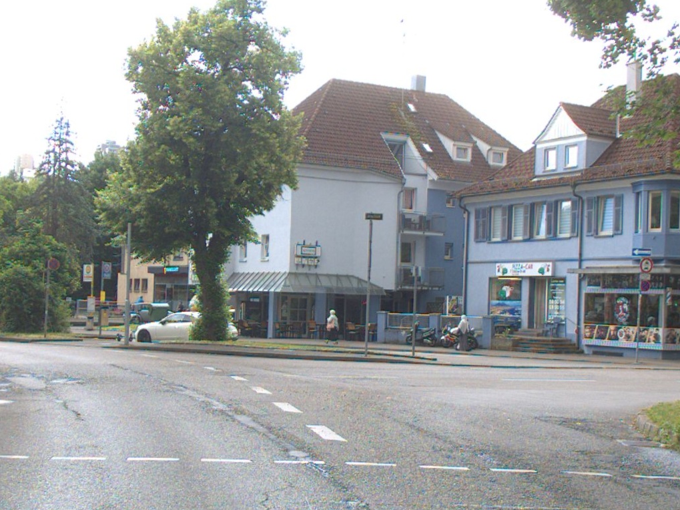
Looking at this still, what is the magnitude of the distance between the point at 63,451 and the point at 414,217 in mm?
50958

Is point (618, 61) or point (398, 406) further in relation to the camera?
point (618, 61)

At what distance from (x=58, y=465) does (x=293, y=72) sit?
26.4 meters

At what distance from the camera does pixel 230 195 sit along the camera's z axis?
3729 cm

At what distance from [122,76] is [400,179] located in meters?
25.5

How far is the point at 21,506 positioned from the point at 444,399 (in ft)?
38.0

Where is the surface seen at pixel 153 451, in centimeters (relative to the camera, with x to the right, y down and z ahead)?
(-184, 185, 1054)

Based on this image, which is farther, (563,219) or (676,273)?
(563,219)

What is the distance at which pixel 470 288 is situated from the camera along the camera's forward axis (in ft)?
181

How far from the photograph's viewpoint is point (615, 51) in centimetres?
1719

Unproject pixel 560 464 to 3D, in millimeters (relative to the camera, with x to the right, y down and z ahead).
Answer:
(2250, 2039, 11075)

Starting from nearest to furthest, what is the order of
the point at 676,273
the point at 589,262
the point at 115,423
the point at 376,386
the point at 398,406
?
1. the point at 115,423
2. the point at 398,406
3. the point at 376,386
4. the point at 676,273
5. the point at 589,262

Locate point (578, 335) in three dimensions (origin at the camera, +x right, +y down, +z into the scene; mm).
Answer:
(10543, 3413, 48257)

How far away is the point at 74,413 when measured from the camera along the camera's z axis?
14437 mm

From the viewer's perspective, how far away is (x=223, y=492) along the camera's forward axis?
8.49 meters

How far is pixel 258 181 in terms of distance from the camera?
130 ft

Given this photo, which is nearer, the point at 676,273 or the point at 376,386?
the point at 376,386

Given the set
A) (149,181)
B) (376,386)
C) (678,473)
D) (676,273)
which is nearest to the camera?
(678,473)

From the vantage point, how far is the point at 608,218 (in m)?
47.6

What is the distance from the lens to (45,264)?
4354cm

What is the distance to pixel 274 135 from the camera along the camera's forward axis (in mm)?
33804

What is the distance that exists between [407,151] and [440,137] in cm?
232

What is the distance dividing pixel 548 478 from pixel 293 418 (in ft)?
16.1
